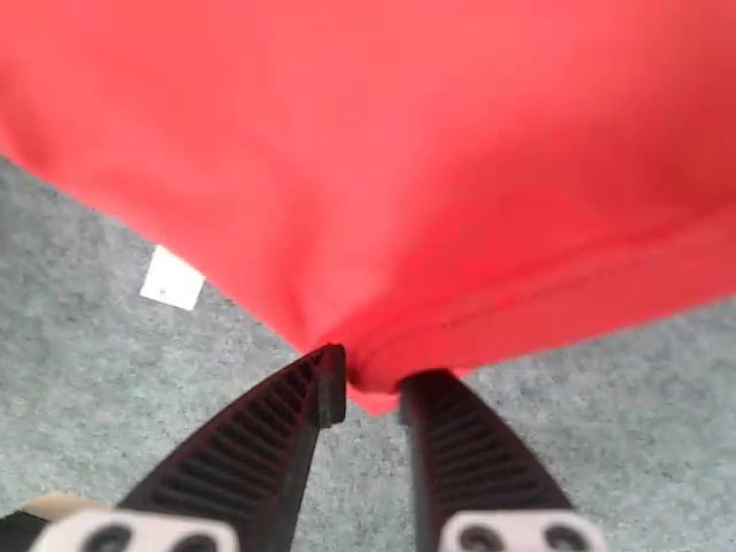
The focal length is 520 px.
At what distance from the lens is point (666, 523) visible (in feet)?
0.767

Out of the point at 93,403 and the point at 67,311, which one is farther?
the point at 93,403

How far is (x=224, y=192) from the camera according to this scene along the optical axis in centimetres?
14.2

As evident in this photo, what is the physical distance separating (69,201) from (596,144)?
156mm

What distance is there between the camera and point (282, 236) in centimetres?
14.7

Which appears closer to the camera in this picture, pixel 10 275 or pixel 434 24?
pixel 434 24

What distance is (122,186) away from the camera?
14.7 cm

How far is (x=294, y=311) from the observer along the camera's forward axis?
0.158 m

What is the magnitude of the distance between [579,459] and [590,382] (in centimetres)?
4.4

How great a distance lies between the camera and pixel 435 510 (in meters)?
0.081

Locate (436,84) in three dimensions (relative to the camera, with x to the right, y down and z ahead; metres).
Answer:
(0.014, -0.049, 0.132)

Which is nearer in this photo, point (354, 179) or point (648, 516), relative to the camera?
point (354, 179)

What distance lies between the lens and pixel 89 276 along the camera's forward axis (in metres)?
0.178

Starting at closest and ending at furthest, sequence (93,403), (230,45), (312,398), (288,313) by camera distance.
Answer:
(312,398) < (230,45) < (288,313) < (93,403)

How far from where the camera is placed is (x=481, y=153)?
0.135 metres

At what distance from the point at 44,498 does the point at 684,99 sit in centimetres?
29.3

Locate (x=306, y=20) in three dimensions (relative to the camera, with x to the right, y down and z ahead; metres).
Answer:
(-0.018, -0.063, 0.128)

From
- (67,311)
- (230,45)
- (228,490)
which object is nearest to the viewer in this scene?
(228,490)

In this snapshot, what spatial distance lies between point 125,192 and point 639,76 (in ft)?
0.458

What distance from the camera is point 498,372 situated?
19.2 cm

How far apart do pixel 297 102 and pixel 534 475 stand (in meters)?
0.106

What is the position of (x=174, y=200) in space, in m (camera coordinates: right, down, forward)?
(-0.057, -0.021, 0.145)

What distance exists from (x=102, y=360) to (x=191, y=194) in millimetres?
95
